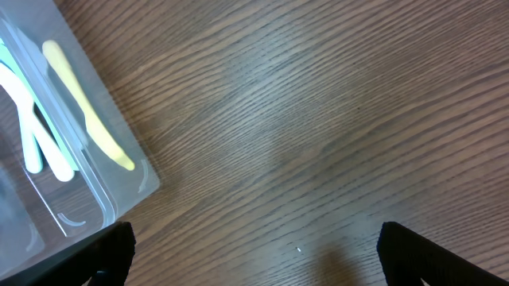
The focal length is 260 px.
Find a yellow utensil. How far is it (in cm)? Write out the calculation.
Position in the image: (99, 134)
Opposite edges: (44, 43), (123, 167)
Span in pixels = √((123 − 44)² + (167 − 43)²) = 147 px
Physical span ≈ 17.2 cm
Distance from the camera = focal length × physical span / span in pixels = 260 × 17.2 / 147 = 30.4 cm
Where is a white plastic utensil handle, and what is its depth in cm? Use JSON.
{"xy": [11, 83], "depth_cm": 30.5}
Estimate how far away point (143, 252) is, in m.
0.314
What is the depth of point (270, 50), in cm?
25.7
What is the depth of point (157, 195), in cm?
30.1
